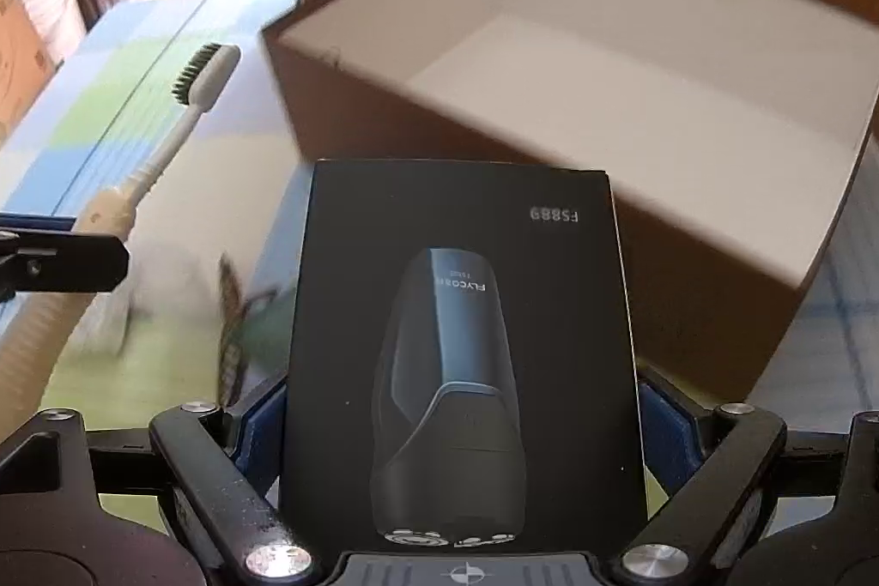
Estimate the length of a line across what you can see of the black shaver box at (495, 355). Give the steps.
Physical size ≈ 6.2 cm
Opposite edges: (289, 362), (632, 352)
Apparent size = √((632 − 289)² + (362 − 352)²) = 343 px
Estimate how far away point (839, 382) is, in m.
0.311
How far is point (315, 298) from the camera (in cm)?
11.6
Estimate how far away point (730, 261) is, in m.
0.238
